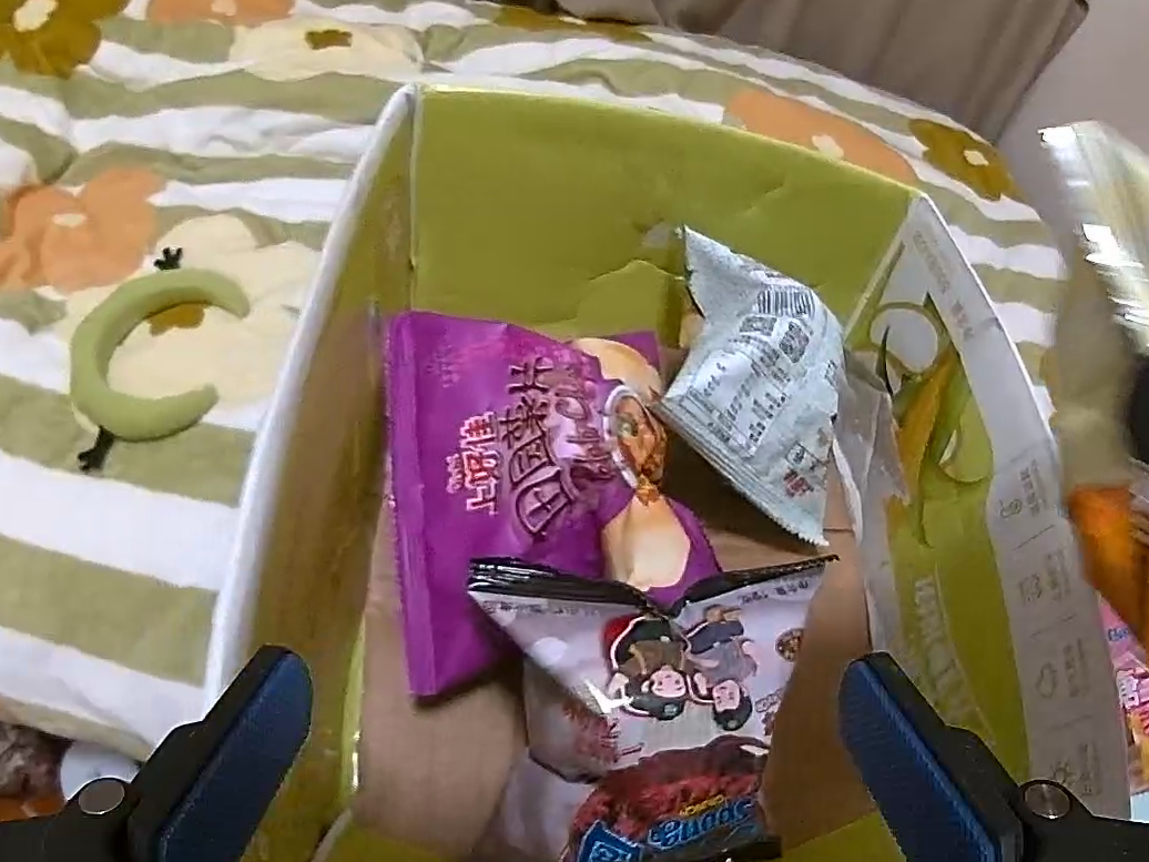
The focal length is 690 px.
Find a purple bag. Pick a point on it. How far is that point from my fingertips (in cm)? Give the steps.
Where the fingertips would meet: at (576, 645), depth ≈ 13.1 cm
Purple bag: at (519, 453), depth ≈ 21.9 cm
Forward = object depth - fingertip depth = 21.9 - 13.1 = 8.8 cm
Right of the fingertips ≈ -1.8 cm
Down from the fingertips ≈ -3.9 cm
Straight-line distance = √(forward² + right² + down²) = √(8.8² + (-1.8)² + (-3.9)²) = 9.8 cm
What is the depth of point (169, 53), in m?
0.670
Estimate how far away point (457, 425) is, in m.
0.225
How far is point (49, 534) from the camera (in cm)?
42.1
